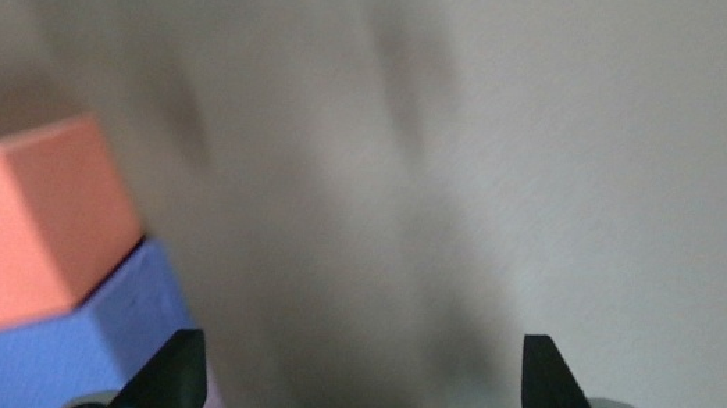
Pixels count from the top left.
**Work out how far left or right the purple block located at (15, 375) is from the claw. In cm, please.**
Something like 12.9 centimeters left.

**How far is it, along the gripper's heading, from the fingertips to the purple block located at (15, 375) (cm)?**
About 2.8 centimeters along the axis.

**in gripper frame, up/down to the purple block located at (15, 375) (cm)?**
It's 1.9 centimeters down.

